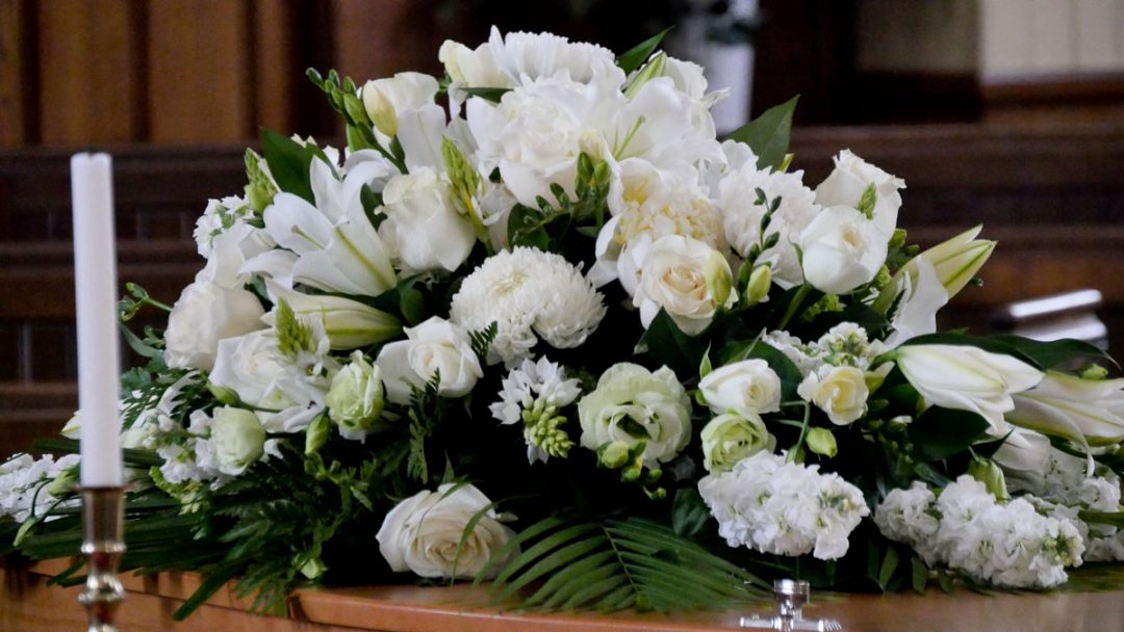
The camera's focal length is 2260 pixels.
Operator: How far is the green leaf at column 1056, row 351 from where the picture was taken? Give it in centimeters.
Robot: 202.4 centimeters.
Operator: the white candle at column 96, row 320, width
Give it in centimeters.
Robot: 2.3 centimeters.
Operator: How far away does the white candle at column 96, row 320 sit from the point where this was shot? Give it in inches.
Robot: 52.3 inches.
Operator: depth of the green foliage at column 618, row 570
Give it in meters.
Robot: 1.823 meters.
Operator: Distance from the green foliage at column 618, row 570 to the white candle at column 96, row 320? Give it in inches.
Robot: 24.5 inches.
